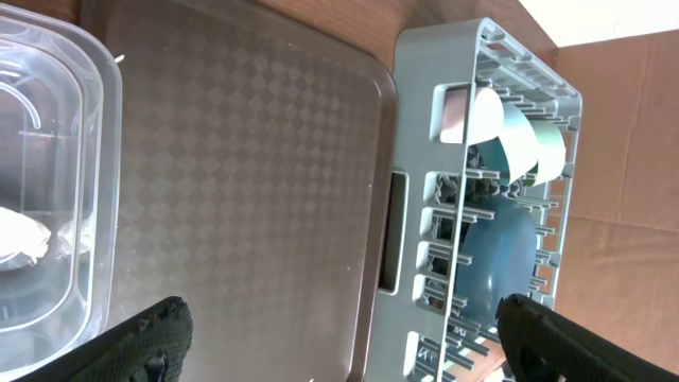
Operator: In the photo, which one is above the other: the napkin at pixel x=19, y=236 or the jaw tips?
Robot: The napkin at pixel x=19, y=236 appears above the jaw tips in the photo.
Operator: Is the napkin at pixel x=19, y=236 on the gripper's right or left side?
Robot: The napkin at pixel x=19, y=236? left.
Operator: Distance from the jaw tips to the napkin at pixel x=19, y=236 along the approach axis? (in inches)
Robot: Around 3.2 inches forward.
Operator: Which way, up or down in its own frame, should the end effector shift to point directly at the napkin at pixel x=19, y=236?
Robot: It's down in the gripper's frame.
